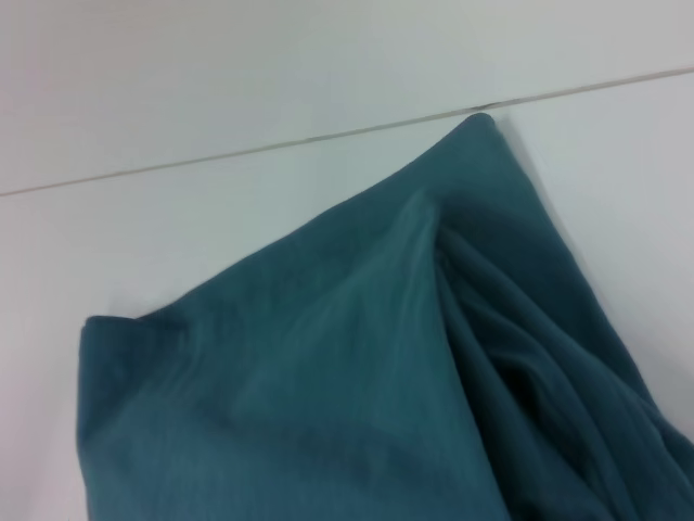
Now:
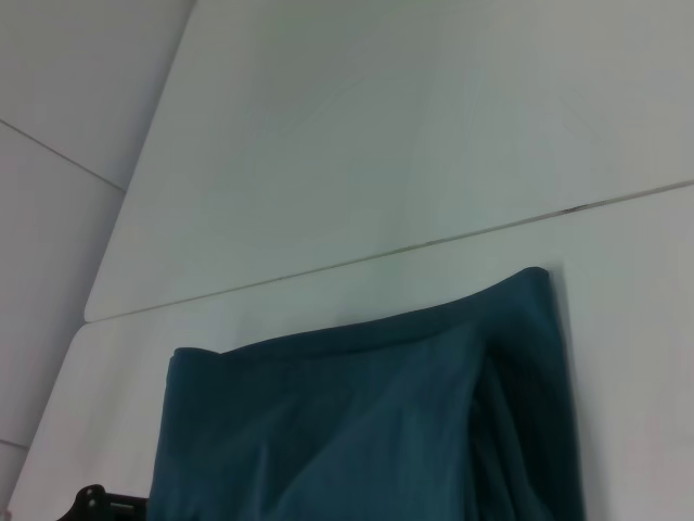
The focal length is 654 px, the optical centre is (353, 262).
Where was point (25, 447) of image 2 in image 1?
out of view
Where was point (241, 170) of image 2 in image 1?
[70, 42]
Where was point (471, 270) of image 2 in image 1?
[356, 174]
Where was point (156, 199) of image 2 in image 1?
out of view
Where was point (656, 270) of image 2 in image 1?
[573, 181]
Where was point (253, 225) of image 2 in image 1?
[83, 108]
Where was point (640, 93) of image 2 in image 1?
out of view
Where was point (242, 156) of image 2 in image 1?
[72, 25]
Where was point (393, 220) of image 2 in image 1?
[263, 112]
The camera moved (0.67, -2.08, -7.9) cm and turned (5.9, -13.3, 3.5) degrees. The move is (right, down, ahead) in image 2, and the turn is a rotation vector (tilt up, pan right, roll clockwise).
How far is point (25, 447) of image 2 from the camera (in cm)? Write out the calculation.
Same point in image 1: out of view, so can't triangulate
Depth ≈ 84.1 cm
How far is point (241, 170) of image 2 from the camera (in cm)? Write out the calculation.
Same point in image 1: (70, 42)
Lens distortion: small
Corrected for the turn = (70, 42) rotated by (-5.9, 13.3, -3.5) degrees = (232, 139)
Disparity in y = 139 - 170 = -31 px
Pixels from centre = 139 - 262 = -123 px
Depth = (focal length × move down - pixels from centre × move ahead) / disparity = (654 × (-2.08) - (-123) × (-7.9)) / (-31) = (-1360.32 - 971.7) / (-31) = -2332.02 / (-31) = 75.2 cm
